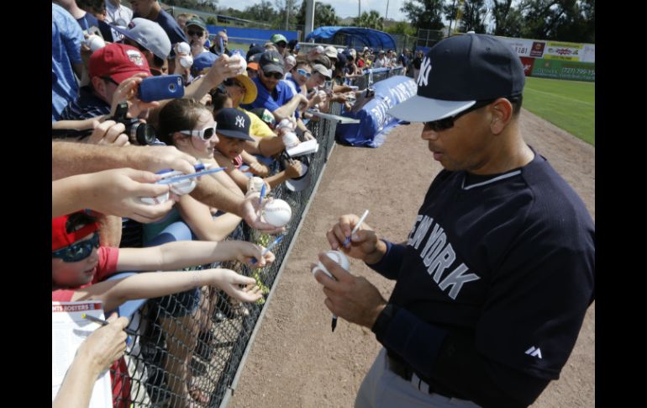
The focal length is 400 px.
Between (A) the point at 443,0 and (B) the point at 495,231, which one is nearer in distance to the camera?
(B) the point at 495,231

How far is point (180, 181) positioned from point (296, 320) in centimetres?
276

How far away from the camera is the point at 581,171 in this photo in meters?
10.0

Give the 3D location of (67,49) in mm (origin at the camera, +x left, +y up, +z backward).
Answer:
(2430, 1468, -3820)

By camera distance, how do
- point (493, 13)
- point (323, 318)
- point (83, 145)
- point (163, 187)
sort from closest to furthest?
point (163, 187), point (83, 145), point (323, 318), point (493, 13)

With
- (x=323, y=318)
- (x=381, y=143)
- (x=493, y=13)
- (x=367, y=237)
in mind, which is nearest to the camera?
(x=367, y=237)

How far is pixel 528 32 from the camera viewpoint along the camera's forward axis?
5694 centimetres

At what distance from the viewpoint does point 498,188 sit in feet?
5.27

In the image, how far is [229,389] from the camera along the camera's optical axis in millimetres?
3102

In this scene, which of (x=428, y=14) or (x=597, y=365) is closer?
(x=597, y=365)

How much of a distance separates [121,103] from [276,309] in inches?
96.3

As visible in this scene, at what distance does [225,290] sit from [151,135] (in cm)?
99

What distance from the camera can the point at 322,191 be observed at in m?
7.15

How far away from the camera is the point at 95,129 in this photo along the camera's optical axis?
216 centimetres

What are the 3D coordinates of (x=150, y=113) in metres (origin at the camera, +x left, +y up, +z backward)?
(1.38, 0.73, -3.22)

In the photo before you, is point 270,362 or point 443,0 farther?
point 443,0

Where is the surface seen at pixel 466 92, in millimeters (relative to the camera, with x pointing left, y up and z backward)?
(-558, 436, -1568)

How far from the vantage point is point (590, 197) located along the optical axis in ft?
26.9

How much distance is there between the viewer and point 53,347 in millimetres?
1281

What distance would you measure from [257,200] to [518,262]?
150cm

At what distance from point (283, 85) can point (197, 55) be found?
52.2 inches

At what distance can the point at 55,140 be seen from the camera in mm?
2107

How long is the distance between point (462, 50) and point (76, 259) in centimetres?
182
